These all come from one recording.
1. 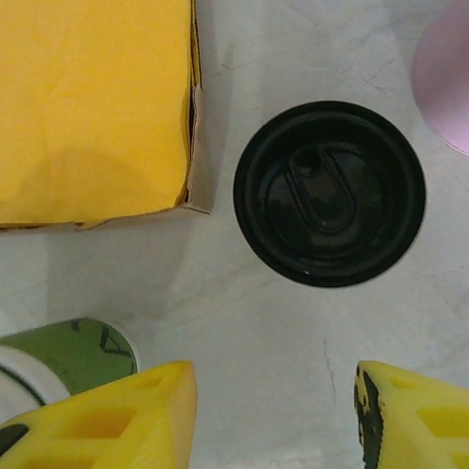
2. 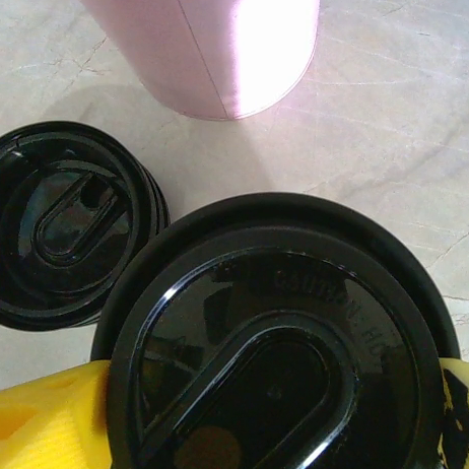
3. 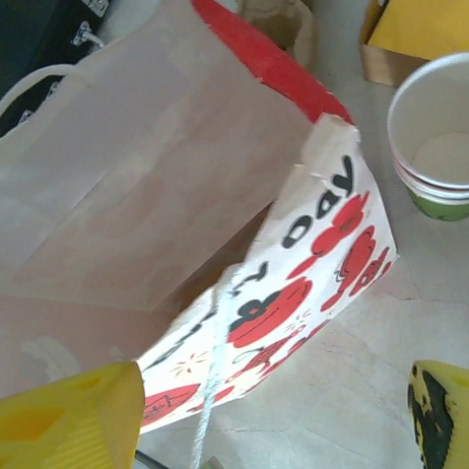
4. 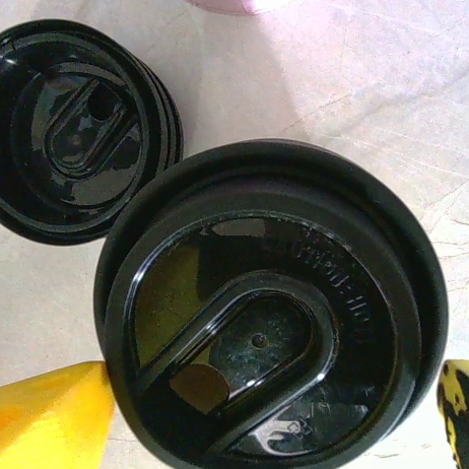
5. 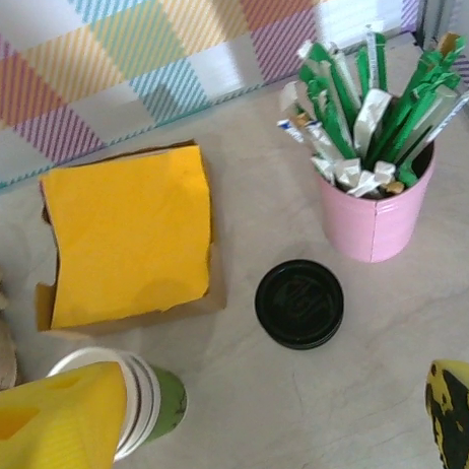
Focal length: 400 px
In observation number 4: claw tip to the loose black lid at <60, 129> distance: 6.0 inches.
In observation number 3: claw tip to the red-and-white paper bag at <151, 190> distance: 7.9 inches.
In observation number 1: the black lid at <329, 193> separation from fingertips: 5.2 inches.
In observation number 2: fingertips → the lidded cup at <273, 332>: 0.6 inches.
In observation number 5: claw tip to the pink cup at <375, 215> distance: 10.3 inches.
